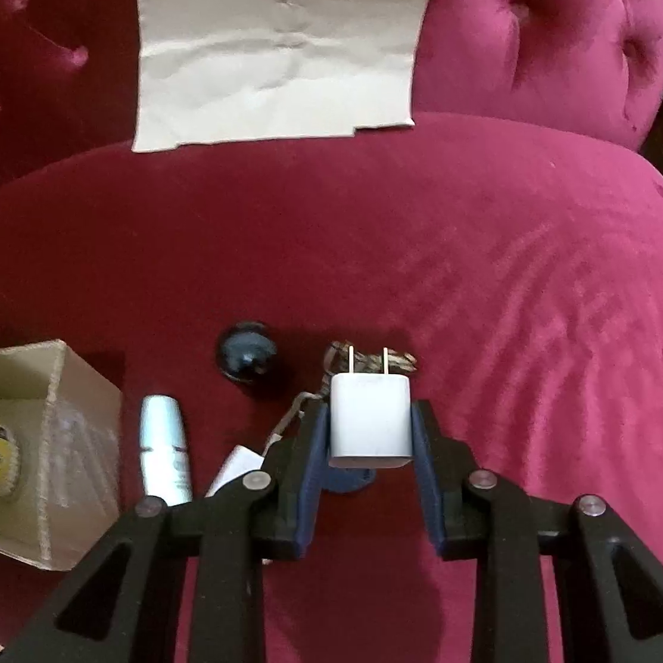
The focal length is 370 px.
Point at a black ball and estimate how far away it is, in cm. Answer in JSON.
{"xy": [245, 352], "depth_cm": 17.8}
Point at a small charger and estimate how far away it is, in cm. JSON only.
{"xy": [371, 428], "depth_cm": 11.3}
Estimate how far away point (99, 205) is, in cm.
27.6
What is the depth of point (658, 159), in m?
0.533
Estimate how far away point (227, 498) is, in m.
0.067
